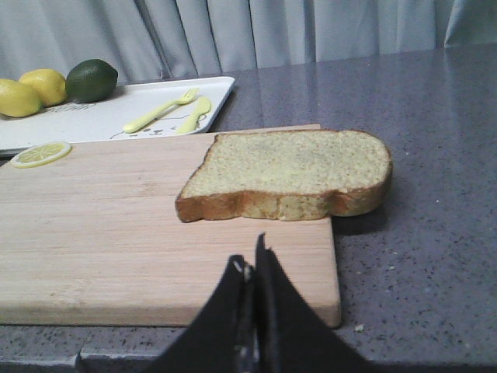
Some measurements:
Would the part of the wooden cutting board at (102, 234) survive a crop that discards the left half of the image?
no
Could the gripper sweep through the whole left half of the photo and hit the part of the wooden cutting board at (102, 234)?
yes
